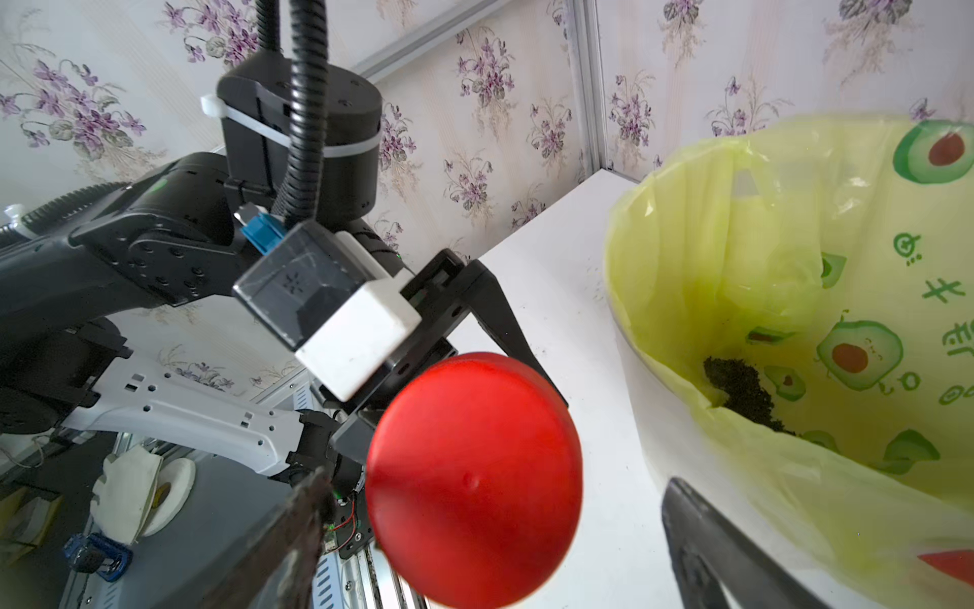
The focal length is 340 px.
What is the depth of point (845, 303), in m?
0.31
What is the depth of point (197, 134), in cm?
49.2
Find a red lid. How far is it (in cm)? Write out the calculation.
Location: (475, 453)
Edge pixels: (366, 481), (582, 481)
Apparent size = 582 - 366 = 216 px
True size ≈ 6.1 cm
Distance = focal length · true size / apparent size = 340 · 6.1 / 216 = 9.6 cm
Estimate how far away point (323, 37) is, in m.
0.10
